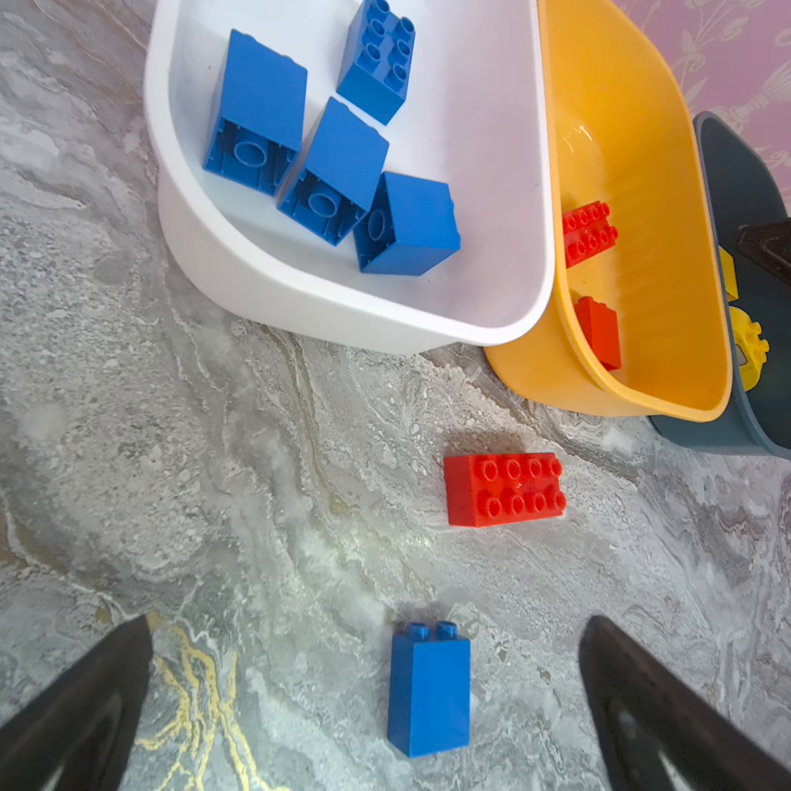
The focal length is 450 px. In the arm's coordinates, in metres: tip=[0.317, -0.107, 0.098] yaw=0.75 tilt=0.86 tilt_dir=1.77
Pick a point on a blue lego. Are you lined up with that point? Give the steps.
Blue lego: at (258, 103)
Where the gripper would land if it went straight down: (240, 585)
Gap right in the image ≈ -0.014 m (measured parallel to the ground, though from here the point appears right of the landing spot)
Gap up in the image ≈ 0.166 m
Image right, in the arm's axes = (cos(yaw), sin(yaw)) = (cos(0.75), sin(0.75)) = (0.732, 0.682)
Image up, in the arm's axes = (-sin(yaw), cos(yaw)) = (-0.682, 0.732)
Move = gap right × image right + gap up × image up = -0.014 × (0.732, 0.682) + 0.166 × (-0.682, 0.732) = (-0.123, 0.112) m
Target = tip + move = (0.317, -0.107) + (-0.123, 0.112) = (0.194, 0.005) m
Distance to move = √((-0.123)² + 0.112²) = 0.166 m
Lined up (within 0.02 m)? 0.166 ≥ 0.02, so no
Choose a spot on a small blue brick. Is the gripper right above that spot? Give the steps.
Small blue brick: at (377, 45)
Where the gripper would land if it went straight down: (240, 585)
Gap right in the image ≈ 0.048 m
Gap up in the image ≈ 0.239 m
Image right, in the arm's axes = (cos(yaw), sin(yaw)) = (cos(0.75), sin(0.75)) = (0.732, 0.682)
Image up, in the arm's axes = (-sin(yaw), cos(yaw)) = (-0.682, 0.732)
Move = gap right × image right + gap up × image up = 0.048 × (0.732, 0.682) + 0.239 × (-0.682, 0.732) = (-0.128, 0.208) m
Target = tip + move = (0.317, -0.107) + (-0.128, 0.208) = (0.189, 0.101) m
Distance to move = √((-0.128)² + 0.208²) = 0.244 m
Lined up (within 0.02 m)? 0.244 ≥ 0.02, so no
